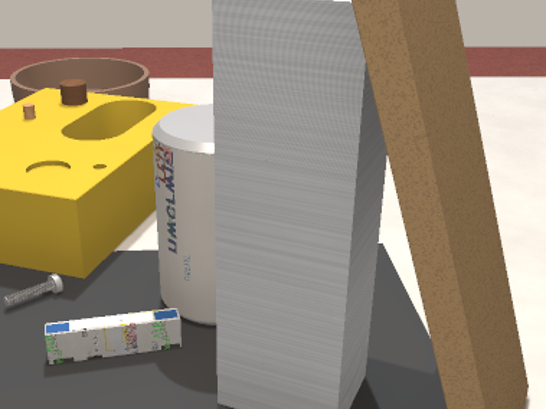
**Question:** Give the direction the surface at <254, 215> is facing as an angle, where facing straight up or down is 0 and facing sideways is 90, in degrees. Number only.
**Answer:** 90

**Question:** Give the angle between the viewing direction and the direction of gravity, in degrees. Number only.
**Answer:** 65

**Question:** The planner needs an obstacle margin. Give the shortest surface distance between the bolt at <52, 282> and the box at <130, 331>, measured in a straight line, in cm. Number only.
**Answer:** 5.2

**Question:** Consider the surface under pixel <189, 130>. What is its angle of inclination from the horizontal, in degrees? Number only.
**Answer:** 0

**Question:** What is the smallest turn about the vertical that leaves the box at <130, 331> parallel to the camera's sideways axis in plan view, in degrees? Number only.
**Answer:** 15

